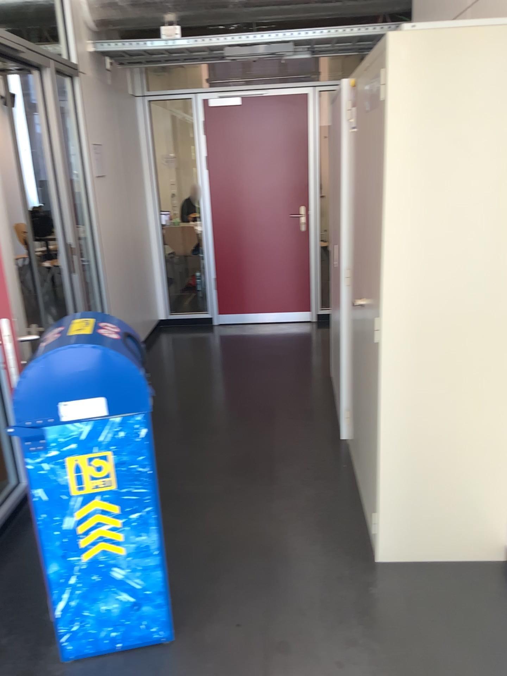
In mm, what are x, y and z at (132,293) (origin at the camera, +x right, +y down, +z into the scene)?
(-1064, -373, 4875)

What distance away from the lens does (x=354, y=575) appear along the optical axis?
7.10 ft

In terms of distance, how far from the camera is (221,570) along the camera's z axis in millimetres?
2221

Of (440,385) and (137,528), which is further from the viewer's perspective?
(440,385)

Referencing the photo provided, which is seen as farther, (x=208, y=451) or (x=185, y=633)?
(x=208, y=451)

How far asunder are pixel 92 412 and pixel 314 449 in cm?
174

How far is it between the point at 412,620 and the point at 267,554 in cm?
61

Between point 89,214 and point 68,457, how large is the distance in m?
2.51

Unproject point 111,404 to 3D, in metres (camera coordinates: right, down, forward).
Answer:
(-0.42, 0.20, 1.63)

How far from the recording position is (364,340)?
2279mm

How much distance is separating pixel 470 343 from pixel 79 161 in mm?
2771

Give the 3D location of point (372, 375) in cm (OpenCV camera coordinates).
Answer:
(43, 14, 205)

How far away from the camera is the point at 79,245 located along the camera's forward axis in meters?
3.65

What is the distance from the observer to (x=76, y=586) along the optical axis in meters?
1.77

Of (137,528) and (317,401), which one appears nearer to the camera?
(137,528)

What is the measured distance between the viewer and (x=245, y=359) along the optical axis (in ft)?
14.9

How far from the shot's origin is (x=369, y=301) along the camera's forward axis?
2082 millimetres

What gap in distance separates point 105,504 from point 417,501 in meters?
1.18

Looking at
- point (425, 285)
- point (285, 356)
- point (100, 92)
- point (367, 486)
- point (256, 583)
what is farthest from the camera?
point (285, 356)

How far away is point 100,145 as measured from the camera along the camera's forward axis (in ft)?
13.2

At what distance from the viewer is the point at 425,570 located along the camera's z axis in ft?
7.17

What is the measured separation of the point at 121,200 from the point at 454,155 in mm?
3365

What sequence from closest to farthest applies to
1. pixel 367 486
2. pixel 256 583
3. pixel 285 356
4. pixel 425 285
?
pixel 425 285 < pixel 256 583 < pixel 367 486 < pixel 285 356
